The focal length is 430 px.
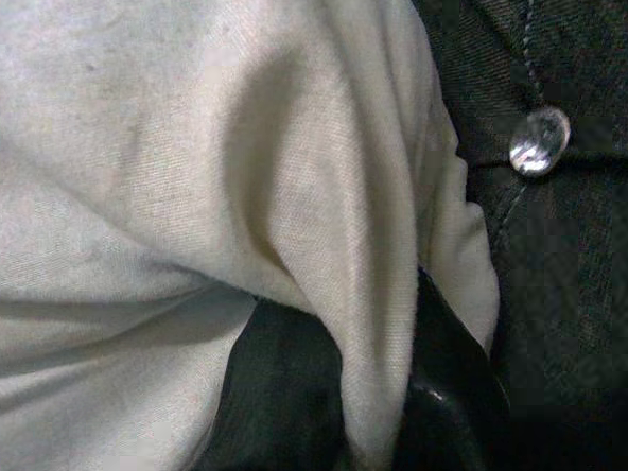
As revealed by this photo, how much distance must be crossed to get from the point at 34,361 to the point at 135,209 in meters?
0.050

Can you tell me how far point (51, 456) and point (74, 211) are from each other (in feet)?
0.185

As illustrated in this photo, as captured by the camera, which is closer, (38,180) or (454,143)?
(38,180)

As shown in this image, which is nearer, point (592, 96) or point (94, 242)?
point (94, 242)

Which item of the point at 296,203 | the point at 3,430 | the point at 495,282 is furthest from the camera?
the point at 495,282

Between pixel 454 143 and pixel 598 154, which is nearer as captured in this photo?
pixel 598 154

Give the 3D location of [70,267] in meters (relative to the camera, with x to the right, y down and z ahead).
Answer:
(-0.040, 0.005, 0.071)

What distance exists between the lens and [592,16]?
0.284 feet

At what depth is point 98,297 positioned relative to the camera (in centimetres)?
7.2

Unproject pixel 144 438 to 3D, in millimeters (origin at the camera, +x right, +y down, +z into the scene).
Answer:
(-35, 42, 88)

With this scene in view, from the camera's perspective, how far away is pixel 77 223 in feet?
0.226

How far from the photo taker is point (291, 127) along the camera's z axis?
0.060 metres

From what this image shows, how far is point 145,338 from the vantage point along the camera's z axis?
3.47 inches

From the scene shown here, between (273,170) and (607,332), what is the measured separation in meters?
0.080

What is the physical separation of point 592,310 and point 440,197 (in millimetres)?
40

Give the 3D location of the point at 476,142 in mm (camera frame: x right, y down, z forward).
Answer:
(41, -24, 110)

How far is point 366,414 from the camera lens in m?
0.058

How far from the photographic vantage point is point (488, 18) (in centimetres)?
10.1

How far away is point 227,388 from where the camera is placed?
0.060 metres

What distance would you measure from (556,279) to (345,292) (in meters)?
0.065

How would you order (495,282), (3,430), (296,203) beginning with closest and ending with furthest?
(296,203) → (3,430) → (495,282)

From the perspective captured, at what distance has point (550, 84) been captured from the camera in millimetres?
95

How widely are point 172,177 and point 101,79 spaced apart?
1.7cm
